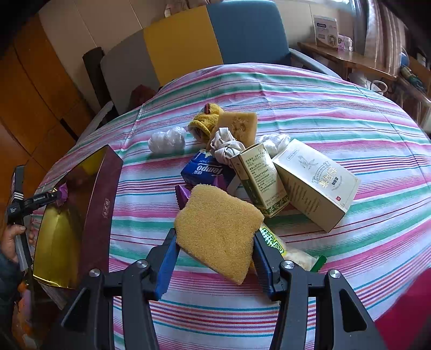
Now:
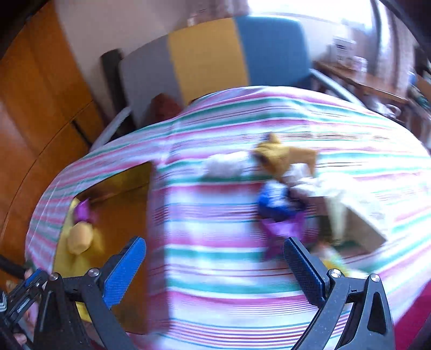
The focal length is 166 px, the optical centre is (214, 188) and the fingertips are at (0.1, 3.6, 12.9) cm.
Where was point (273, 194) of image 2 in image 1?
[200, 161]
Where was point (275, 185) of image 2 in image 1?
[205, 153]
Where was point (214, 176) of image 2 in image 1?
[157, 153]
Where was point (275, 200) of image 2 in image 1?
[202, 167]
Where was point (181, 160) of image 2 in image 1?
[136, 143]
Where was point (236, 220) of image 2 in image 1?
[169, 191]
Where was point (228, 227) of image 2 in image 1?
[161, 198]
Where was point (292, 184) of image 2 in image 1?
[216, 148]
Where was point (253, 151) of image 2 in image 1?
[190, 124]
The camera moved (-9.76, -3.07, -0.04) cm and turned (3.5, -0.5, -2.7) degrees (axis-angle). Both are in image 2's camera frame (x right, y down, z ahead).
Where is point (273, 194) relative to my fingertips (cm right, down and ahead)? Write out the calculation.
In image 1: (200, 161)
Lens distortion: small
With the camera's turn undone = (200, 161) rotated by (-3.5, 0.5, 2.7) degrees = (203, 171)
Shift in x = 203 - 273 = -70 px
Pixels from centre = 203 - 214 = -11 px
Depth = (focal length · move right - pixels from centre · move ahead) / shift = (166 · (-9.76) - (-11) · (-0.04)) / (-70) = (-1620.16 - 0.44) / (-70) = -1620.6 / (-70) = 23.2 cm
Right of the camera ≈ 8.6 cm
Down from the camera ≈ 0.9 cm
Offset = (right, down, depth) - fingertips = (8.6, 0.9, 23.2) - (0.1, 3.6, 12.9) = (8.5, -2.7, 10.3) cm
Between the fingers? no
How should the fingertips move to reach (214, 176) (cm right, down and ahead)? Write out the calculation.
In image 1: (157, 153)
Lens distortion: small
With the camera's turn undone = (157, 153) rotated by (-3.5, 0.5, 2.7) degrees = (161, 161)
Shift in x = 161 - 214 = -53 px
Pixels from centre = 161 - 214 = -53 px
Depth = (focal length · move right - pixels from centre · move ahead) / shift = (166 · (-9.76) - (-53) · (-0.04)) / (-53) = (-1620.16 - 2.12) / (-53) = -1622.28 / (-53) = 30.6 cm
Right of the camera = (x - centre x) · depth / focal length = (214 - 214) · 30.6 / 166 = 0.0 cm
Down from the camera = (y - centre y) · depth / focal length = (176 - 188) · 30.6 / 166 = -2.2 cm
Offset = (right, down, depth) - fingertips = (0.0, -2.2, 30.6) - (0.1, 3.6, 12.9) = (-0.1, -5.8, 17.7) cm
Between the fingers? no
